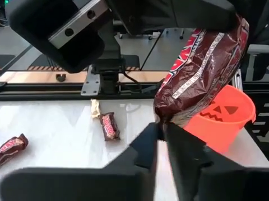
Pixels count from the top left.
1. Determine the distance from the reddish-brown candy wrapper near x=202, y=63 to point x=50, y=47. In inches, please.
4.0 in
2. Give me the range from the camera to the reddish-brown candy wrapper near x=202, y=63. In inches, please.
3.8 in
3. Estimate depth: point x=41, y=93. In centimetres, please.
57.0 cm
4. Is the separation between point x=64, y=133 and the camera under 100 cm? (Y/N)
Y
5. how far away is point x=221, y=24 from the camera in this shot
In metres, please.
0.091 m
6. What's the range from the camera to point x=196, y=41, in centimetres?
10.2 cm
